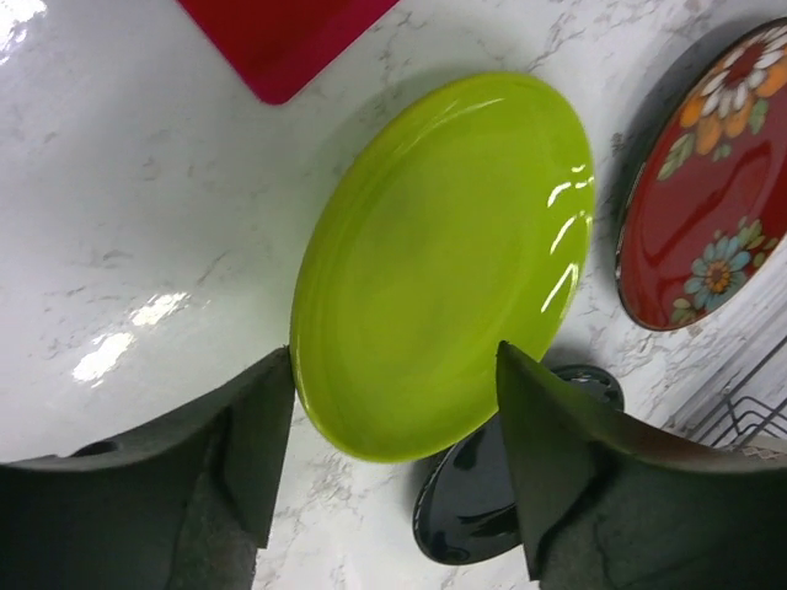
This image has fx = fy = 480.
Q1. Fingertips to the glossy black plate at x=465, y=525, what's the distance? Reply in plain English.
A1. About 0.194 m straight-line.

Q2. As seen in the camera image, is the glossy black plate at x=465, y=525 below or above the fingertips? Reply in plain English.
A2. In the camera image, the glossy black plate at x=465, y=525 is below the fingertips.

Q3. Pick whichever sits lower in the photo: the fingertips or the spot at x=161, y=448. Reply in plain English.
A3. In the photo, the spot at x=161, y=448 appears lower than the fingertips.

